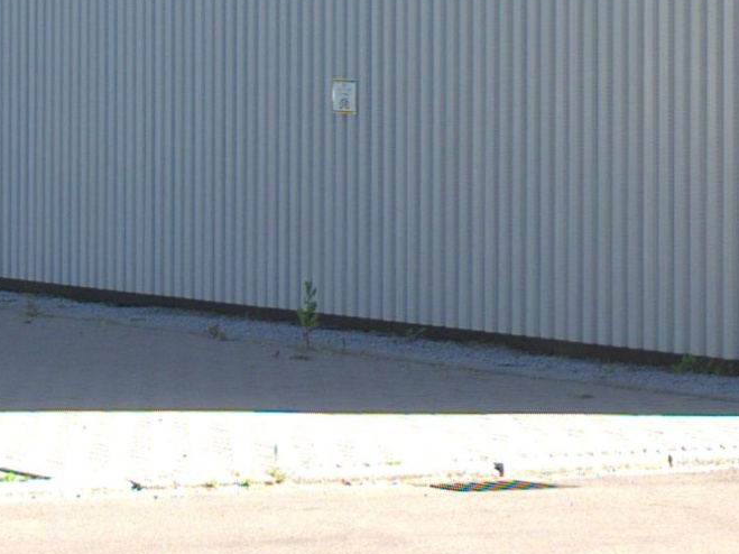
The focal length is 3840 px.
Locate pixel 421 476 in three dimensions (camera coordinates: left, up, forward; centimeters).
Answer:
(-21, -81, 1599)

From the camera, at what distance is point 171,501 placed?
15269 millimetres

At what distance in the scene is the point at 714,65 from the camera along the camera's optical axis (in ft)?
67.2

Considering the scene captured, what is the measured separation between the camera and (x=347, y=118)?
24.1 metres

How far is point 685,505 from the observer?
15.2 metres

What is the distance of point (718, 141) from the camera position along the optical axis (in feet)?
67.3

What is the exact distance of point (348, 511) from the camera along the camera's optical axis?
14.8 metres

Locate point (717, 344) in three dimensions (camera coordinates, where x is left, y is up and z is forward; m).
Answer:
(-1.83, -0.35, 20.50)

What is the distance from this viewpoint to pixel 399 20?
23458 mm

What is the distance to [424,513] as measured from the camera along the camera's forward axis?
1463 cm

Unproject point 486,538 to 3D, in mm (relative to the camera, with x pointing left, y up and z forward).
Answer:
(-411, -919, 13688)

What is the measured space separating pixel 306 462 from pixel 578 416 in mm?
2791

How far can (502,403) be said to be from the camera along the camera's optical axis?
19.5 meters
